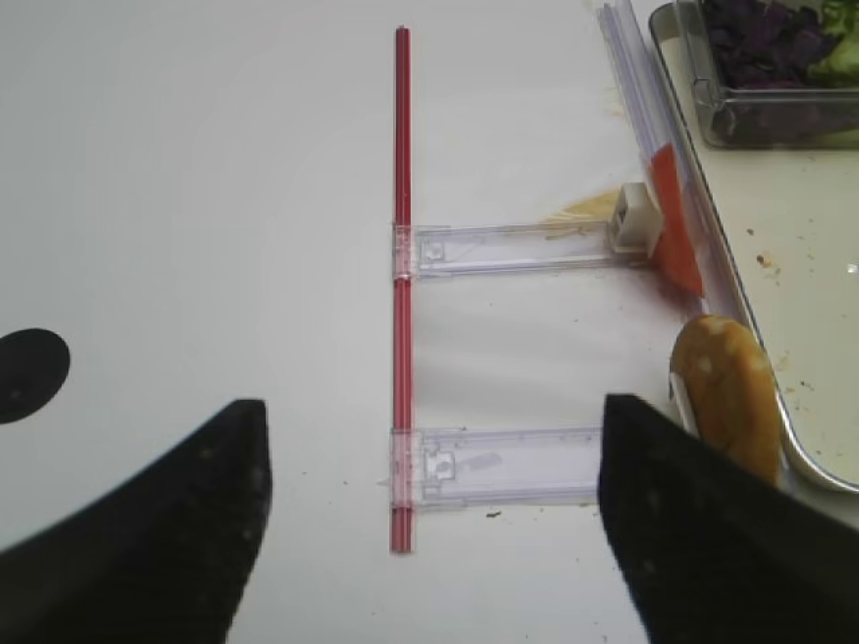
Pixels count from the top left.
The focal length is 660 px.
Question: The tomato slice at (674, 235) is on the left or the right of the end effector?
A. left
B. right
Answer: B. right

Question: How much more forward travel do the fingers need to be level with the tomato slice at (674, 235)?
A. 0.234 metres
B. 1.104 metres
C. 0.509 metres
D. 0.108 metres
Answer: A. 0.234 metres

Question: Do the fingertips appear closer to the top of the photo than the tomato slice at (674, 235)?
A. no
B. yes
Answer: A. no

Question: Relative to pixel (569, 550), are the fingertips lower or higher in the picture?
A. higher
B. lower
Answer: A. higher

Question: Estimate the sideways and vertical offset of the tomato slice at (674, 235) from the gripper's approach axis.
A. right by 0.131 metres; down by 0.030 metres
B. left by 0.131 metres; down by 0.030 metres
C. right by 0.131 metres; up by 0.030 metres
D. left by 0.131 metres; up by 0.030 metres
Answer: A. right by 0.131 metres; down by 0.030 metres

